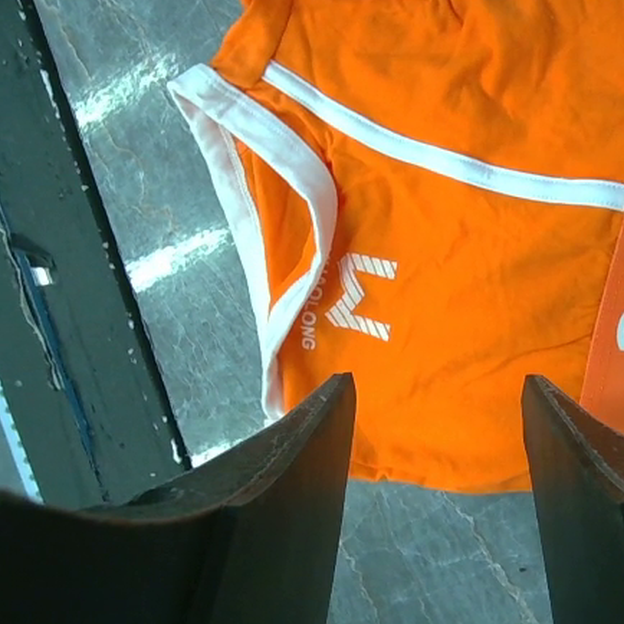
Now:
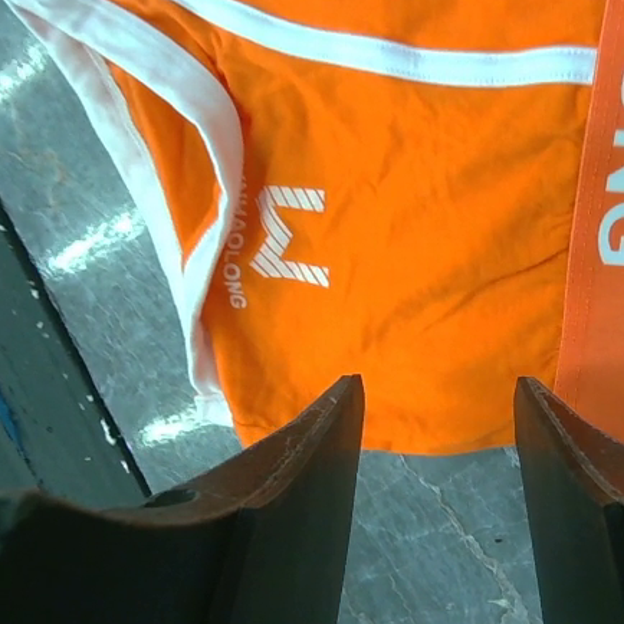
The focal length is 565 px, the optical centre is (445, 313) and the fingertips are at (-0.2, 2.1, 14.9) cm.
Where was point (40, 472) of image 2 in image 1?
[107, 483]
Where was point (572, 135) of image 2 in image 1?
[605, 248]
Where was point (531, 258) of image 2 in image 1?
[561, 338]
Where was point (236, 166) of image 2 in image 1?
[329, 234]
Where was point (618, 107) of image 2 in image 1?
out of view
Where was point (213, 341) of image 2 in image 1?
[284, 375]
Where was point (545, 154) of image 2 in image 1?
[582, 259]
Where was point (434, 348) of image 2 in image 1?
[471, 401]
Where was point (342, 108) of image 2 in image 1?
[423, 201]
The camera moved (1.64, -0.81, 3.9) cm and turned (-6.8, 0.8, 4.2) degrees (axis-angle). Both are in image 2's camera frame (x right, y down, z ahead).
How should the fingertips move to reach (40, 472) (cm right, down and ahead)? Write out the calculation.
In image 1: (107, 483)
Lens distortion: small
Without the rotation = (107, 483) rotated by (6.8, -0.8, -4.2) degrees = (117, 437)
Shift in x = 117 - 40 = 77 px
Pixels from centre = 117 - 445 = -328 px
Depth = (focal length * move right - pixels from centre * move ahead) / shift = (565 * 1.64 - (-328) * 3.9) / 77 = (926.6 - (-1279.2)) / 77 = 2205.8 / 77 = 28.6 cm
Right of the camera: about -20.8 cm
Down from the camera: about 8.2 cm
From the fingertips = (right, down, depth) - fingertips = (-20.8, 8.2, 28.6) - (-0.2, 2.1, 14.9) = (-20.6, 6.1, 13.7) cm
Between the fingers? no
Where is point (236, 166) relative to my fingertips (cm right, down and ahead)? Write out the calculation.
In image 1: (329, 234)
Lens distortion: small
Without the rotation = (329, 234) rotated by (6.8, -0.8, -4.2) degrees = (310, 173)
Shift in x = 310 - 236 = 74 px
Pixels from centre = 310 - 445 = -135 px
Depth = (focal length * move right - pixels from centre * move ahead) / shift = (565 * 1.64 - (-135) * 3.9) / 74 = (926.6 - (-526.5)) / 74 = 1453.1 / 74 = 19.6 cm
Right of the camera = (x - centre x) * depth / focal length = (236 - 445) * 19.6 / 565 = -7.3 cm
Down from the camera = (y - centre y) * depth / focal length = (166 - 313) * 19.6 / 565 = -5.1 cm
From the fingertips = (right, down, depth) - fingertips = (-7.3, -5.1, 19.6) - (-0.2, 2.1, 14.9) = (-7.1, -7.2, 4.7) cm
Between the fingers? no
